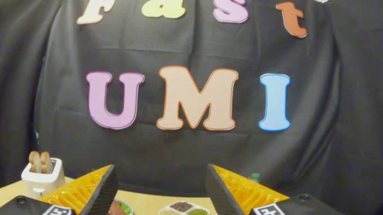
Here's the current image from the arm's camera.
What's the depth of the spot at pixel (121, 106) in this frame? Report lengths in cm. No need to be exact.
78 centimeters.

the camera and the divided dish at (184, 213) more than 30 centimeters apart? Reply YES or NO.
YES.

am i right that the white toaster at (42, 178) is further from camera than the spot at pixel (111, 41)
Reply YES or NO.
NO.

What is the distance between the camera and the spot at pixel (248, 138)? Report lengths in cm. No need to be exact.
80 centimeters.

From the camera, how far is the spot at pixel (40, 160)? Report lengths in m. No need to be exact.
0.44 meters.

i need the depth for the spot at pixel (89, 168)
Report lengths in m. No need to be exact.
0.78 meters.

